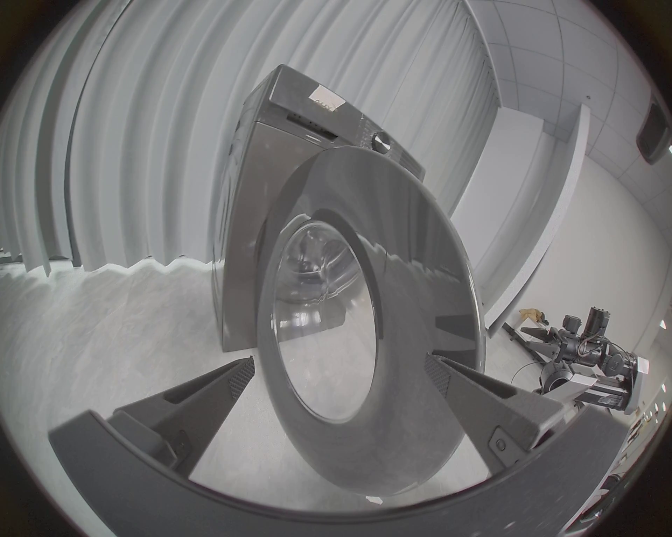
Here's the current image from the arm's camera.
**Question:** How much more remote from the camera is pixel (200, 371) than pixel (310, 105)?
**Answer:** 19.9 cm

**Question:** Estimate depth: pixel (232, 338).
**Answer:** 54.2 cm

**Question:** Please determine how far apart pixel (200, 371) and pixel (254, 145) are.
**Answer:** 68.1 cm

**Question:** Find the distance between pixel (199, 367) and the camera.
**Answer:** 48.5 cm

